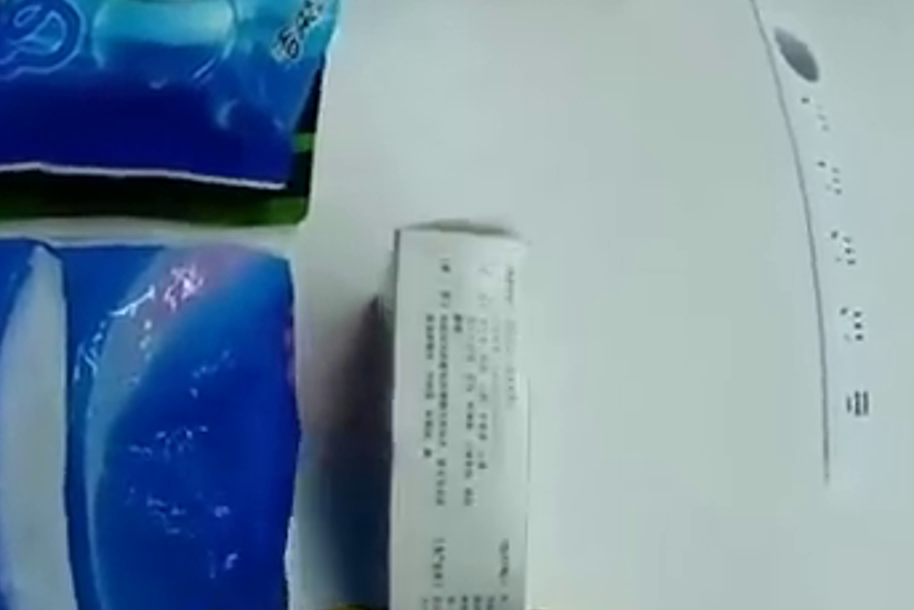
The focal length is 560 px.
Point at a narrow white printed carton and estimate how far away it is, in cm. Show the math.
Position in the image: (454, 464)
Edges: (389, 500), (525, 502)
Size in pixels = √((525 - 389)² + (502 - 500)²) = 136 px
True size ≈ 2.5 cm
Depth = focal length × true size / size in pixels = 560 × 2.5 / 136 = 10.3 cm
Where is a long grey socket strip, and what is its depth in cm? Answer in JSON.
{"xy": [838, 241], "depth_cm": 25.4}
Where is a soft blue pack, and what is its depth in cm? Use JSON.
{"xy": [105, 478], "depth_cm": 8.8}
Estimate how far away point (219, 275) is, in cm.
10.5
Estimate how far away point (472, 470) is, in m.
0.10
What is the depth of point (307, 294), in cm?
16.2
